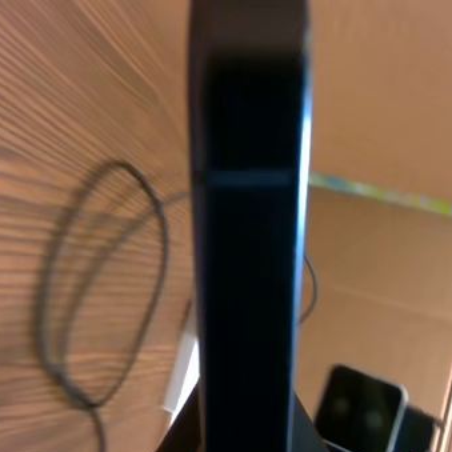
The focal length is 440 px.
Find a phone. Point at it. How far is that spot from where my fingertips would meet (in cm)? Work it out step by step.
Where the fingertips would meet: pixel (246, 394), depth ≈ 9.5 cm
Phone: pixel (362, 415), depth ≈ 22.5 cm
Ahead = object depth - fingertip depth = 22.5 - 9.5 = 13.0 cm
Right of the fingertips ≈ 5.9 cm
Down from the fingertips ≈ 5.7 cm
Distance = √(ahead² + right² + down²) = √(13.0² + 5.9² + 5.7²) = 15.4 cm
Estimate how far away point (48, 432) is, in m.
0.329
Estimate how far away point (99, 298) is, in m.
0.353
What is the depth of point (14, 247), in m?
0.252
